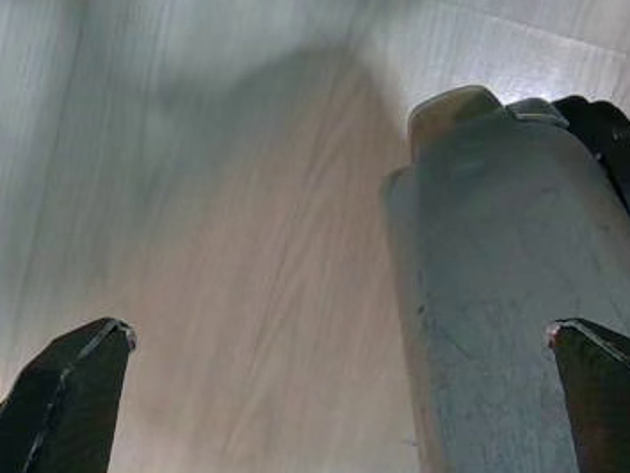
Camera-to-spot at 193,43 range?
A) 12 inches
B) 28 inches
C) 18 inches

C

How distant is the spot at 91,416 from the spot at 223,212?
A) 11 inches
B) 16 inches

B

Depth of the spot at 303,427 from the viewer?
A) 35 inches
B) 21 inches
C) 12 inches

B

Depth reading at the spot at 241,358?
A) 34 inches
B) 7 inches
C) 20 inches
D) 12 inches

C

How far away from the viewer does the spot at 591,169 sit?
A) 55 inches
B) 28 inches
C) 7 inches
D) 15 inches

C

